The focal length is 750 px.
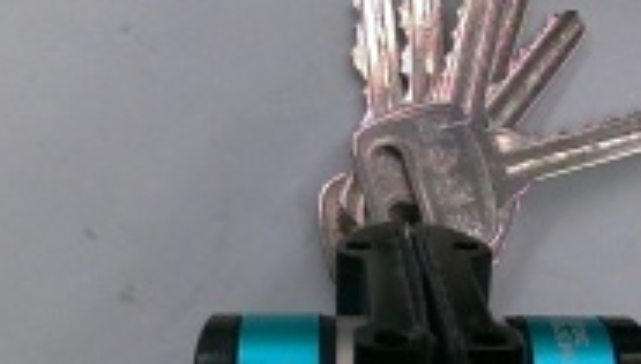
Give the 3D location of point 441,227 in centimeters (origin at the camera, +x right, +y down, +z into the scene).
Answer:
(1.6, 0.6, 10.0)

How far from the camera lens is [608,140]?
4.87 inches

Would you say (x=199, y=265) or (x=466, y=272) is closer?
(x=466, y=272)

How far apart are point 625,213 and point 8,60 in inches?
4.27

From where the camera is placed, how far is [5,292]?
0.414 feet

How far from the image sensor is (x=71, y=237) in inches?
5.01

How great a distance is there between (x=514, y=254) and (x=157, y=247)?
5.9cm

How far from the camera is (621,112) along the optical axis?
0.410ft

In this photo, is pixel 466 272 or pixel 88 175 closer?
pixel 466 272

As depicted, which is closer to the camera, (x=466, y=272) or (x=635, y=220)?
(x=466, y=272)

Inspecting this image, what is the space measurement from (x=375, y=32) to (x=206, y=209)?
4.2 cm

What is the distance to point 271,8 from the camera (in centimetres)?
13.3

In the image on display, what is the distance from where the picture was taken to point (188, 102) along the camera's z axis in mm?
131

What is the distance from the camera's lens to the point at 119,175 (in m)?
0.13

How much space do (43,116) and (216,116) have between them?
1.20 inches

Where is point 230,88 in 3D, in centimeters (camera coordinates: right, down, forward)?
(-1.5, -1.6, 13.1)

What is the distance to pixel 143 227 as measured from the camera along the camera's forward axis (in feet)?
0.41

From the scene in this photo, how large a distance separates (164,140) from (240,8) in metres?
0.03

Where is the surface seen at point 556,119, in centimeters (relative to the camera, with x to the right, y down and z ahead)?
(3.9, -1.0, 12.5)

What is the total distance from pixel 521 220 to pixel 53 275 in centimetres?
7.8

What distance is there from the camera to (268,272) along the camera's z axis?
0.404 ft
